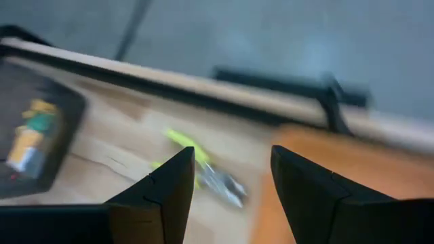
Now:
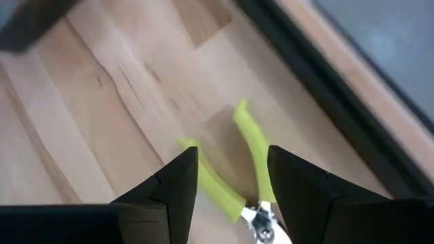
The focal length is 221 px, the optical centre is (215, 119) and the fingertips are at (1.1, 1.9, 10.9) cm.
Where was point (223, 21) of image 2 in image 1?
[147, 104]
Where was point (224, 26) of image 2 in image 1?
[149, 106]
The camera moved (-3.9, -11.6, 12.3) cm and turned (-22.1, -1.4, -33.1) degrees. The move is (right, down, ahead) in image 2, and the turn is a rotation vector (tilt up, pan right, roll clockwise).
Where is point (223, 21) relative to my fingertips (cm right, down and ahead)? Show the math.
Match in image 1: (147, 104)
Lens distortion: small
Corrected for the turn = (147, 104) rotated by (22.1, 1.4, 33.1) degrees = (192, -24)
Shift in y = -24 − 21 = -45 px
Pixels from centre = -24 − 119 = -143 px
Depth = (focal length × move down − pixels from centre × move ahead) / shift = (221 × (-11.6) − (-143) × 12.3) / (-45) = (-2563.6 − (-1758.9)) / (-45) = -804.7 / (-45) = 17.9 cm
Right of the camera = (x − centre x) × depth / focal length = (223 − 215) × 17.9 / 221 = 0.6 cm
Down from the camera = (y − centre y) × depth / focal length = (21 − 119) × 17.9 / 221 = -7.9 cm
From the fingertips = (right, down, depth) − fingertips = (0.6, -7.9, 17.9) − (1.1, 1.9, 10.9) = (-0.5, -9.8, 7.0) cm
Between the fingers? no
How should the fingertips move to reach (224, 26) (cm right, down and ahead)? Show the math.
Match in image 1: (149, 106)
Lens distortion: small
Corrected for the turn = (149, 106) rotated by (22.1, 1.4, 33.1) degrees = (192, -20)
Shift in y = -20 − 26 = -46 px
Pixels from centre = -20 − 119 = -139 px
Depth = (focal length × move down − pixels from centre × move ahead) / shift = (221 × (-11.6) − (-139) × 12.3) / (-46) = (-2563.6 − (-1709.7)) / (-46) = -853.9 / (-46) = 18.6 cm
Right of the camera = (x − centre x) × depth / focal length = (224 − 215) × 18.6 / 221 = 0.8 cm
Down from the camera = (y − centre y) × depth / focal length = (26 − 119) × 18.6 / 221 = -7.8 cm
From the fingertips = (right, down, depth) − fingertips = (0.8, -7.8, 18.6) − (1.1, 1.9, 10.9) = (-0.3, -9.7, 7.7) cm
Between the fingers? no
